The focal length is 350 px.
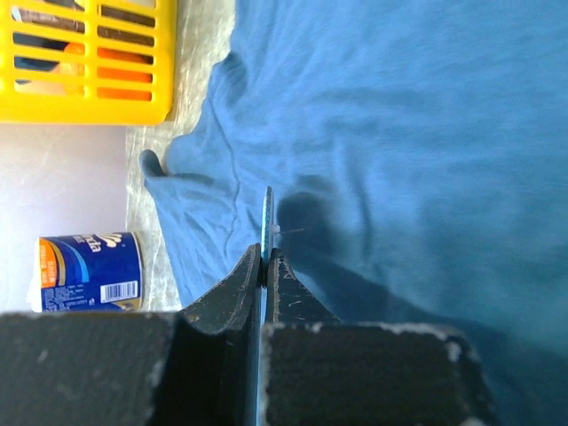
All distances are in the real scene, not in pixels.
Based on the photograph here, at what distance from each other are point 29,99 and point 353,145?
23.7 centimetres

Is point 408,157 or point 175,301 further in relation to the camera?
point 175,301

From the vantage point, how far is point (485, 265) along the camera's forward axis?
9.0 centimetres

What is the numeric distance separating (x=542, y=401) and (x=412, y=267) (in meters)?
0.044

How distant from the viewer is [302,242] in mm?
154

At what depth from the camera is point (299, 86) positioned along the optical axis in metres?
0.155

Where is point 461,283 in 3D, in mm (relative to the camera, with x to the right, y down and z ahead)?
(50, 19, 96)

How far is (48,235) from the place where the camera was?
1.577ft

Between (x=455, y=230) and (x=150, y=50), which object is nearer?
(x=455, y=230)

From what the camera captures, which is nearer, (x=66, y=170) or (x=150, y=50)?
(x=150, y=50)

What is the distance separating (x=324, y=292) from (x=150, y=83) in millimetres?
235

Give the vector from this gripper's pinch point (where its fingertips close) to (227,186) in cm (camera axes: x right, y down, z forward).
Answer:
(-2.8, -3.5, 6.4)

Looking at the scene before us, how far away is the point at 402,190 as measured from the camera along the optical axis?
0.364 ft

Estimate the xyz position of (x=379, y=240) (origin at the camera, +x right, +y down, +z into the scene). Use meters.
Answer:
(0.033, 0.009, 0.119)

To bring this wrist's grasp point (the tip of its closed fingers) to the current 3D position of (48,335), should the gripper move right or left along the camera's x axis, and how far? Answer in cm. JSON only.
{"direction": "left", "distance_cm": 1.7}

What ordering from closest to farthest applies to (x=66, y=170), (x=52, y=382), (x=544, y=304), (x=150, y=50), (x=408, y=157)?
(x=52, y=382) < (x=544, y=304) < (x=408, y=157) < (x=150, y=50) < (x=66, y=170)

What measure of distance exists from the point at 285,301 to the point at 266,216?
0.159ft

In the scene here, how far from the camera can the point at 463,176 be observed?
95mm

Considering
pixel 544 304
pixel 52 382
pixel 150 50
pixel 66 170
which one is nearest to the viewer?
pixel 52 382

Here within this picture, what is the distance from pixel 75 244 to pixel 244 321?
38.9 centimetres

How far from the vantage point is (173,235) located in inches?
12.03

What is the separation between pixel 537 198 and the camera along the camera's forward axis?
8.1cm

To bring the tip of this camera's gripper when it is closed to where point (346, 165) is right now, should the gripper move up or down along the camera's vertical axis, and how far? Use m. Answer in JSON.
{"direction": "up", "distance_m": 0.036}

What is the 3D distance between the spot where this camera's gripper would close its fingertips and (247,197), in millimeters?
55

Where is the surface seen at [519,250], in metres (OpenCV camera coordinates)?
(0.058, 0.009, 0.084)

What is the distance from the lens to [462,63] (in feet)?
0.313

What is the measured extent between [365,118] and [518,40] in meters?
0.049
